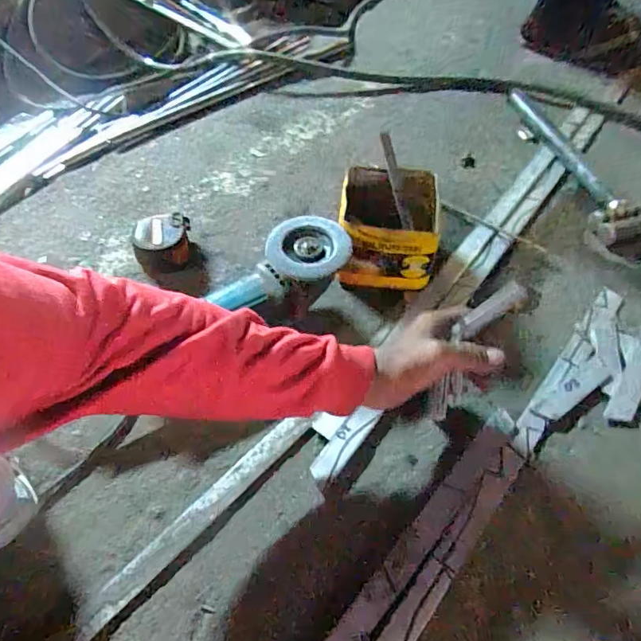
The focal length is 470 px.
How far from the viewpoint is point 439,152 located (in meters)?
0.77

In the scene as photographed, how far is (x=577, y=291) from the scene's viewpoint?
23.14 inches

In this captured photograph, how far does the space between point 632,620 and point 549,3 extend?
3.244ft

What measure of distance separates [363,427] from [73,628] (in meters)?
0.30

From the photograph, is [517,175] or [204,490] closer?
[204,490]

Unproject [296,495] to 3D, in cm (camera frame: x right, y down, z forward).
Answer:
(-2.3, 16.7, 43.6)

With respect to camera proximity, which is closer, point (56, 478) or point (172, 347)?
point (172, 347)

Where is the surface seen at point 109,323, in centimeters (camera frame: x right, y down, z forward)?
(-14.2, 0.3, 31.4)

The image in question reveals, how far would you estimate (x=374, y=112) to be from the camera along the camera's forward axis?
0.82 m

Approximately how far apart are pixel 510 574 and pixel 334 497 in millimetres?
162

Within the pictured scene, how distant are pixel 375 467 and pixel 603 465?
219 millimetres

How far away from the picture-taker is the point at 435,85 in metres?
0.86

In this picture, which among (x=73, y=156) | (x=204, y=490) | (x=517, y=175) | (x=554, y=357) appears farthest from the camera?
(x=73, y=156)

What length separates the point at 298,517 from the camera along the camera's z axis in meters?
0.43

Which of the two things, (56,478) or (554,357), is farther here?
(554,357)

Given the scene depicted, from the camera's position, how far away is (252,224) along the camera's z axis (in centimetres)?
65.8

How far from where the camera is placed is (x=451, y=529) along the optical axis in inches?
16.42

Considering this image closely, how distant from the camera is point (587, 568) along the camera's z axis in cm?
39.1

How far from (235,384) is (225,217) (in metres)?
0.36

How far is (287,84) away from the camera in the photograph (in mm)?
899

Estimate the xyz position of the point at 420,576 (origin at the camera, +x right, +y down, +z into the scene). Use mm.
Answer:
(86, 220, 392)

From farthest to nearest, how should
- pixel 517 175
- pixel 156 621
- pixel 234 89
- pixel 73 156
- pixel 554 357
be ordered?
pixel 234 89
pixel 73 156
pixel 517 175
pixel 554 357
pixel 156 621

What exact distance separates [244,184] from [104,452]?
431mm
